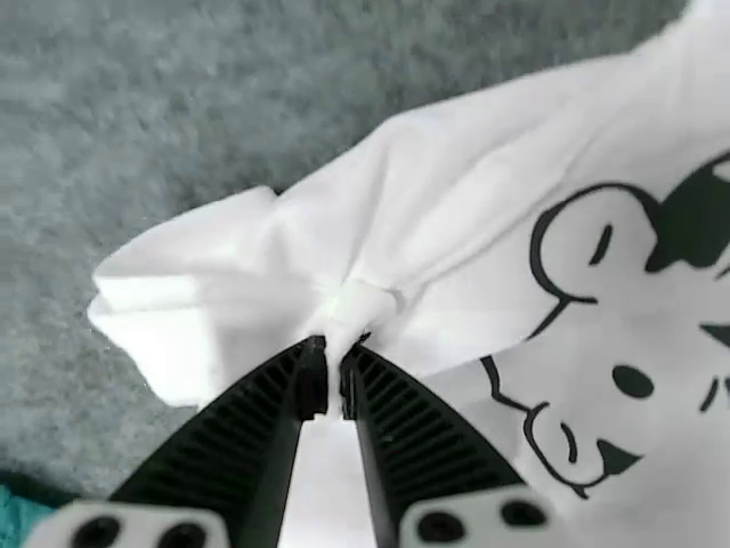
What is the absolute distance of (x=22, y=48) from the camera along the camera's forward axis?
0.112 meters

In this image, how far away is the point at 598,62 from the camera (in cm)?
11.0

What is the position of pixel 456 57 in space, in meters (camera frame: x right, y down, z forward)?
(0.023, -0.046, 0.114)

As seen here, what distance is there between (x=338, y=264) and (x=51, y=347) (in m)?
0.086

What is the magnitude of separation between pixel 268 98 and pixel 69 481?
0.459 feet

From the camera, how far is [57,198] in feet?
0.416

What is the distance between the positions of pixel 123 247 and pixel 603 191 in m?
0.114

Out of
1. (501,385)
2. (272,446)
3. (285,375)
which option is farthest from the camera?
(501,385)

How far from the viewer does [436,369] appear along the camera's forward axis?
135mm

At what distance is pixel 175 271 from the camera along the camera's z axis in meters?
0.125

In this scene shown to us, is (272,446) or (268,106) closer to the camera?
(272,446)

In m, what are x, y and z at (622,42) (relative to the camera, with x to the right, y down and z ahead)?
(0.058, -0.048, 0.112)

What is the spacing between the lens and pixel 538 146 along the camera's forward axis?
11.2cm

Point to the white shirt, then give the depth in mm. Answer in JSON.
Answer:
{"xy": [456, 228], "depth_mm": 119}

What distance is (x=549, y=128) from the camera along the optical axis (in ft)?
0.363

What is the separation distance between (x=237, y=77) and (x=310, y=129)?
1.9cm

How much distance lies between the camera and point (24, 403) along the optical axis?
15.4 cm
